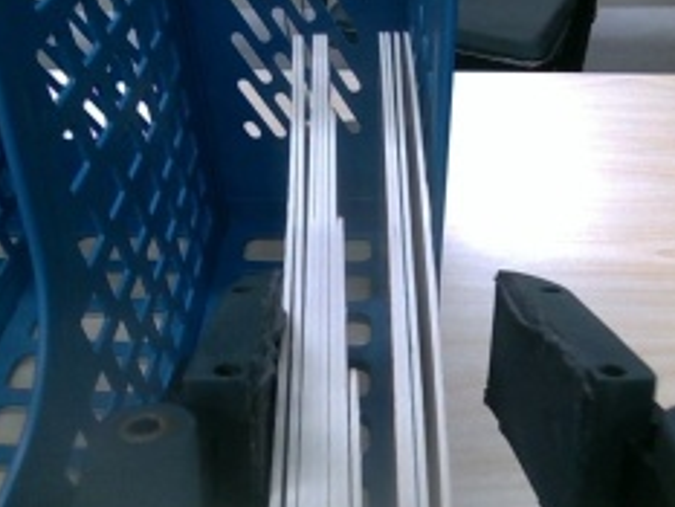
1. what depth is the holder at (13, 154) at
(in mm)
Somewhere near 129 mm.
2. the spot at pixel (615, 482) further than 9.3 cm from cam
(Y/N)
N.
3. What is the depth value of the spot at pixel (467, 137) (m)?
I'd estimate 0.359 m.
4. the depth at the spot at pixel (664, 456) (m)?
Roughly 0.065 m from the viewpoint.
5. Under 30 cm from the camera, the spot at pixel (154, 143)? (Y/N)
Y.
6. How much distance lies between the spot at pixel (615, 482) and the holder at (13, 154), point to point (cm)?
About 12.3 cm apart.
